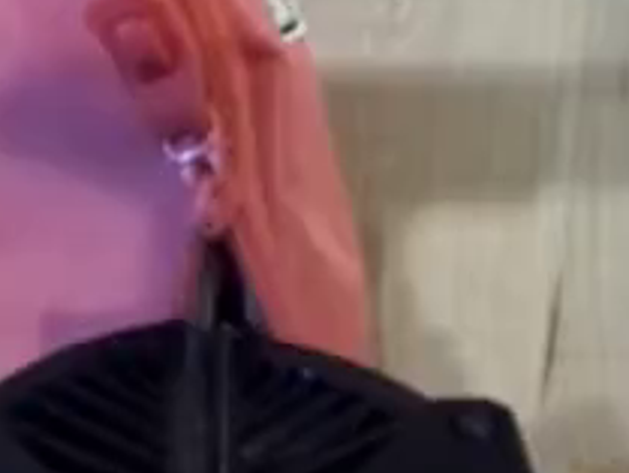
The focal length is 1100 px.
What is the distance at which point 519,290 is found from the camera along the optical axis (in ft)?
1.001

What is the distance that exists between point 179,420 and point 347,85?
0.144 metres

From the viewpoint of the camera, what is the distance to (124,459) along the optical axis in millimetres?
163

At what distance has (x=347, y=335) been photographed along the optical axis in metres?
0.214

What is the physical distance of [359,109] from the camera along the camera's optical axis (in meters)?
0.294

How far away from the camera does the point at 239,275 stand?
21.4 centimetres

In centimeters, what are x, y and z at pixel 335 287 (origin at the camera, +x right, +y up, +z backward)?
(0.4, -1.0, -21.4)

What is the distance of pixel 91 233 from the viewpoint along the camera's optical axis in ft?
0.750

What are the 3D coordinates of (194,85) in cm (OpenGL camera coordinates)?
(-2.2, 2.8, -20.2)

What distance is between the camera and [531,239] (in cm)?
30.3

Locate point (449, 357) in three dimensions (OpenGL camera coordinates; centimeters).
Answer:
(3.6, -3.3, -30.7)

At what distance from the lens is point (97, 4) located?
197 mm

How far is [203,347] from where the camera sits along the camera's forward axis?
0.180 metres

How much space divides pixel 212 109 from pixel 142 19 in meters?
0.022

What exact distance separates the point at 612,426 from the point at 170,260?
0.153 meters

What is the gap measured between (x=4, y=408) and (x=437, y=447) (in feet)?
0.218

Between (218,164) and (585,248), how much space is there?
0.425 feet
